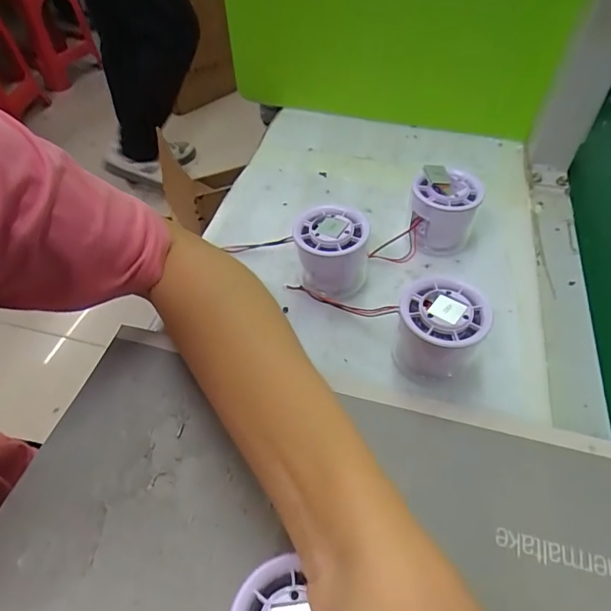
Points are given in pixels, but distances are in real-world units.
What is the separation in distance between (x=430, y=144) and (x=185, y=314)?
0.388m

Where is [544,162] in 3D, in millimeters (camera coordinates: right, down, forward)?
(253, -151, 486)

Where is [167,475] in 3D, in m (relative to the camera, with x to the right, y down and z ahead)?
(-0.084, 0.103, 0.278)

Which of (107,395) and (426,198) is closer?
(107,395)

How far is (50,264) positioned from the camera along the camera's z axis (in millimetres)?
259

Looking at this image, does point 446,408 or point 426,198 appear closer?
point 446,408

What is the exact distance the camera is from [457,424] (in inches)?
11.74

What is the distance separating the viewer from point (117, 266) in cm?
28.3

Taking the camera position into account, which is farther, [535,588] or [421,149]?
[421,149]

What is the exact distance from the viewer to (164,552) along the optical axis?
248 mm

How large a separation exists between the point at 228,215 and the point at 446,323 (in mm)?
270

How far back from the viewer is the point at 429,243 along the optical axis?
40.7 cm

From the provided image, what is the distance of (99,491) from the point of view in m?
0.273

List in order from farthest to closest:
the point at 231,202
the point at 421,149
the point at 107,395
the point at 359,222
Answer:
the point at 421,149 > the point at 231,202 > the point at 359,222 > the point at 107,395

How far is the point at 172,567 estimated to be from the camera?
244 mm

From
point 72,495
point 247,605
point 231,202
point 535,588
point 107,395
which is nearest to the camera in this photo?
point 247,605

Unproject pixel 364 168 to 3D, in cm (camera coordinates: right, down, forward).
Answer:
(6.6, -15.2, 50.9)

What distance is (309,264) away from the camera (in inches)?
15.11

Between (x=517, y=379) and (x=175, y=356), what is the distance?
24.6 centimetres

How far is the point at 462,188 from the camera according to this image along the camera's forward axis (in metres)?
0.383

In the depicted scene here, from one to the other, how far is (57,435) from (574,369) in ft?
1.180

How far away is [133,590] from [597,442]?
28.1cm
